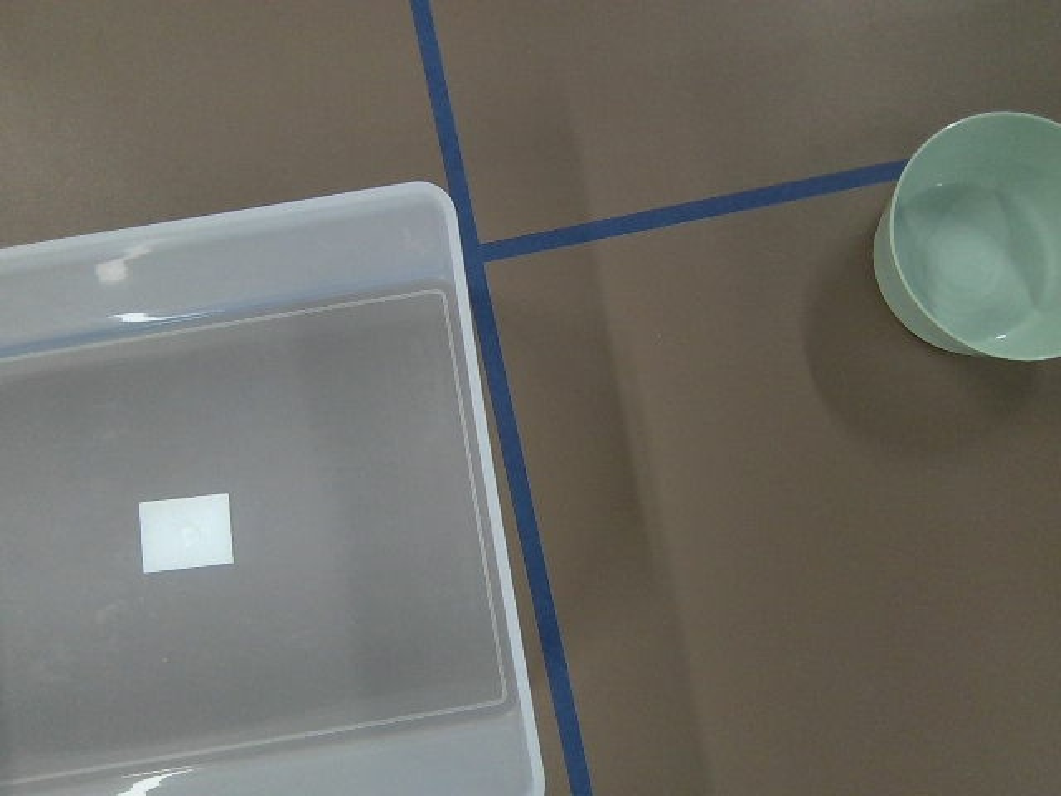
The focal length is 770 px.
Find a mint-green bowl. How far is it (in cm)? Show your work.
Pixel: (978, 237)
Edge pixels: (966, 118), (966, 354)
Span in pixels = 354 - 118 = 236 px
Actual span ≈ 11.3 cm
Distance = focal length × actual span / span in pixels = 770 × 11.3 / 236 = 36.9 cm
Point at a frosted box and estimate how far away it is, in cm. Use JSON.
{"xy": [418, 382], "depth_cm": 38.9}
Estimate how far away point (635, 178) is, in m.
0.40
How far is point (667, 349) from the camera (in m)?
0.39
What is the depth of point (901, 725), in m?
0.37
